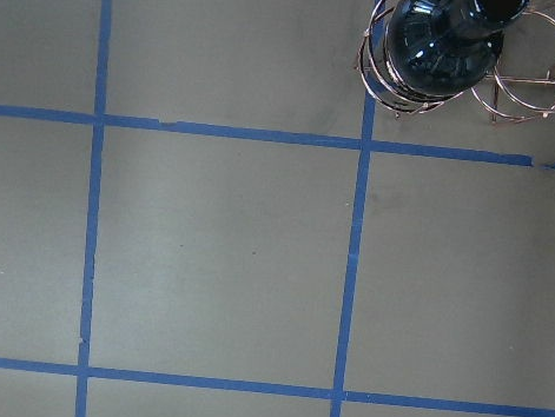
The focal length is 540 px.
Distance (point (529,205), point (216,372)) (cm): 33.5
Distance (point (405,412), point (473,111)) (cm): 29.2
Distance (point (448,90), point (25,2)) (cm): 39.0
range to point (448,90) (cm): 33.6
